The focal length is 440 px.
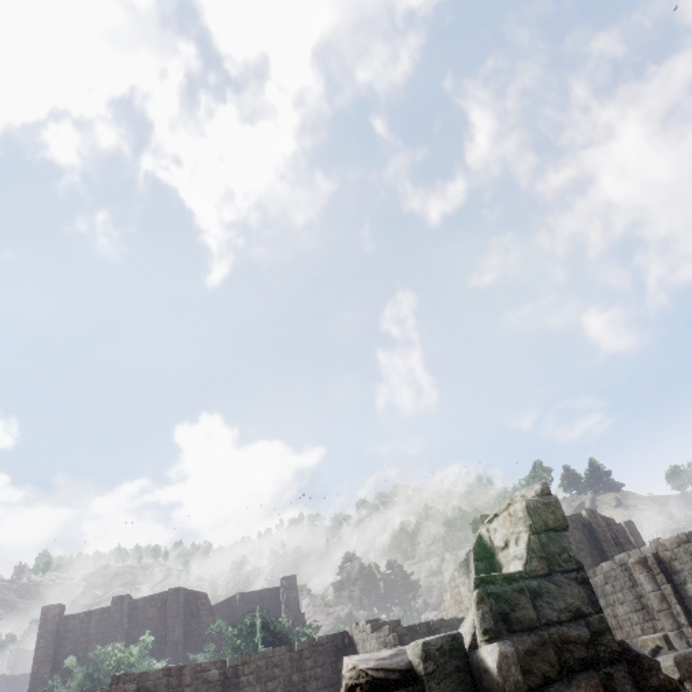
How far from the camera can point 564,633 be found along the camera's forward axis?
10.8ft

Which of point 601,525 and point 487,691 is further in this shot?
point 601,525

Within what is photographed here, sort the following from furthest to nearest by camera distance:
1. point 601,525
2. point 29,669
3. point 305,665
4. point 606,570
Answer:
point 29,669
point 601,525
point 305,665
point 606,570

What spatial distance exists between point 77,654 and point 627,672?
147 ft

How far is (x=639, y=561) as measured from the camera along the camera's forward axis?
1596 centimetres

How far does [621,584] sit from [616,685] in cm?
1872

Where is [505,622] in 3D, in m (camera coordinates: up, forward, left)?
(-2.21, 3.20, -1.26)

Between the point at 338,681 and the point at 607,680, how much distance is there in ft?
66.9

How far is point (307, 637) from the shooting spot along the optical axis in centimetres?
3090

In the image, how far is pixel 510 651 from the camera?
119 inches

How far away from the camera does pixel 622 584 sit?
17130 millimetres

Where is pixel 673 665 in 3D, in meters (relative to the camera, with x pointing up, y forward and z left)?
(-5.57, 6.73, -5.64)

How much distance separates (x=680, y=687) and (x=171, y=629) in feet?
139

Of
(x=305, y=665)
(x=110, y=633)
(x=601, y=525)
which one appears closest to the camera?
(x=305, y=665)

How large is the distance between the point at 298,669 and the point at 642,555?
1544cm

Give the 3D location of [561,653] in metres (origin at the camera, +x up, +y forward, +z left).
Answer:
(-2.47, 3.18, -1.71)

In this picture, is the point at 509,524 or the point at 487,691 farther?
the point at 509,524

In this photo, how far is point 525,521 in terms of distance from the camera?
3957 mm

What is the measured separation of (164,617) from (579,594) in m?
42.9

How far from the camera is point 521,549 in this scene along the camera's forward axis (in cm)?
375

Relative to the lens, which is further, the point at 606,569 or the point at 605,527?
the point at 605,527

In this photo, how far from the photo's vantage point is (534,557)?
3.67 meters

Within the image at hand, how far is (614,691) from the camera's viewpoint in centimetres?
310
